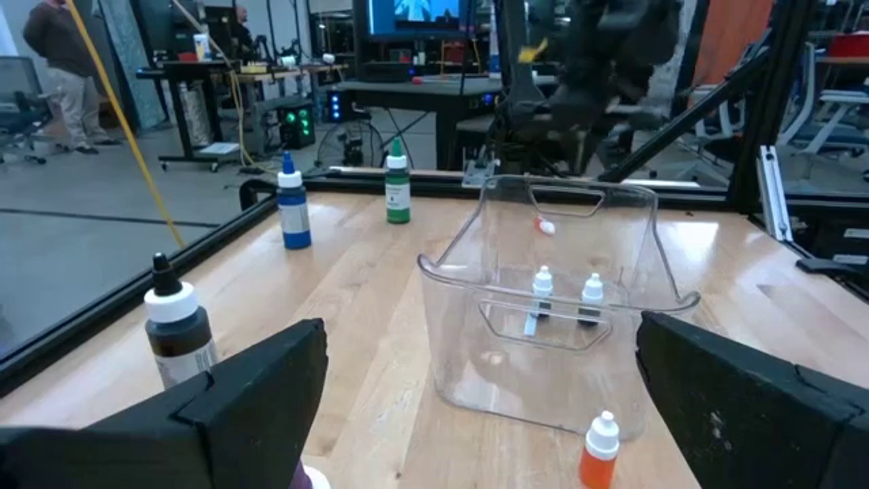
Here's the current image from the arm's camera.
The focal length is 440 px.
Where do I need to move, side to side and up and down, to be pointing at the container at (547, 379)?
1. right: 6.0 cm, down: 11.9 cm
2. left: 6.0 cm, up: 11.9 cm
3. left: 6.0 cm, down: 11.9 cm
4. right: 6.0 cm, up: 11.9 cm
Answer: 1. right: 6.0 cm, down: 11.9 cm
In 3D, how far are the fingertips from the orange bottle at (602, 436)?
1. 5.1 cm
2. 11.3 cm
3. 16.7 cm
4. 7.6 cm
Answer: 3. 16.7 cm
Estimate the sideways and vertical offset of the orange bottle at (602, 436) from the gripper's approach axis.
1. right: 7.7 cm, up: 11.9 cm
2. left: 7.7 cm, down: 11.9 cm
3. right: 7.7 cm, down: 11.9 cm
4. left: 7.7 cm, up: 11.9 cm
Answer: 3. right: 7.7 cm, down: 11.9 cm
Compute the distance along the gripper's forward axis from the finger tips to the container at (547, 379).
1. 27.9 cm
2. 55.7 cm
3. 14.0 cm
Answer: 3. 14.0 cm
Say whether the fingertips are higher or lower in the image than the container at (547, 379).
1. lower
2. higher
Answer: 2. higher
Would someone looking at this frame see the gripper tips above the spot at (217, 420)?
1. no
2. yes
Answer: 2. yes
